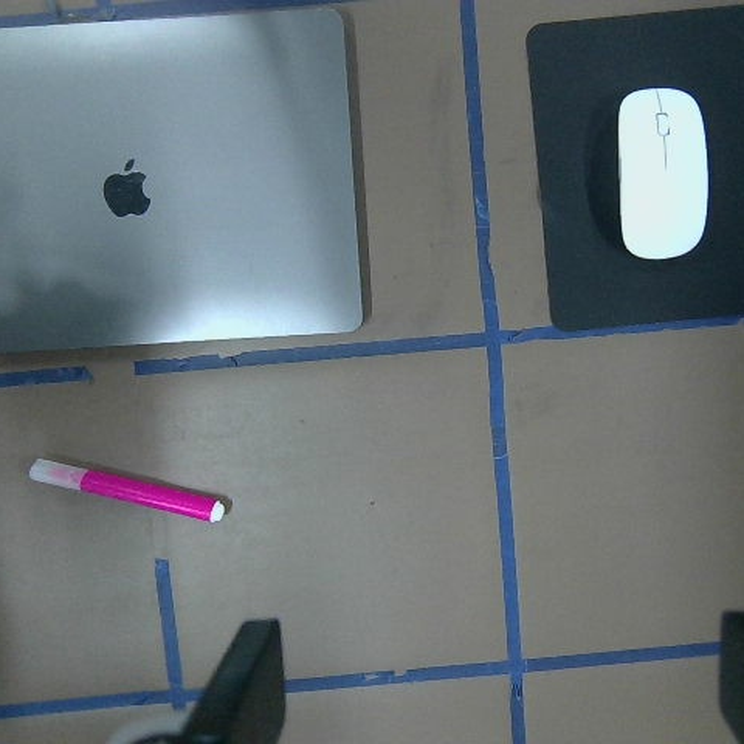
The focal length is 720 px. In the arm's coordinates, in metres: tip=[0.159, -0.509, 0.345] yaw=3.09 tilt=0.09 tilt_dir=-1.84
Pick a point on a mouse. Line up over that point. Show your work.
Mouse: at (662, 127)
Where the gripper would land: (453, 444)
Gap right in the image ≈ 0.142 m
Gap up in the image ≈ 0.209 m
Image right, in the arm's axes = (cos(yaw), sin(yaw)) = (cos(3.09), sin(3.09)) = (-0.999, 0.052)
Image up, in the arm's axes = (-sin(yaw), cos(yaw)) = (-0.052, -0.999)
Move = gap right × image right + gap up × image up = 0.142 × (-0.999, 0.052) + 0.209 × (-0.052, -0.999) = (-0.153, -0.201) m
New position = tip + move = (0.159, -0.509) + (-0.153, -0.201) = (0.006, -0.710) m
Length of the move = √((-0.153)² + (-0.201)²) = 0.253 m
Lined up to begin with (within 0.02 m)? 0.253 ≥ 0.02, so no
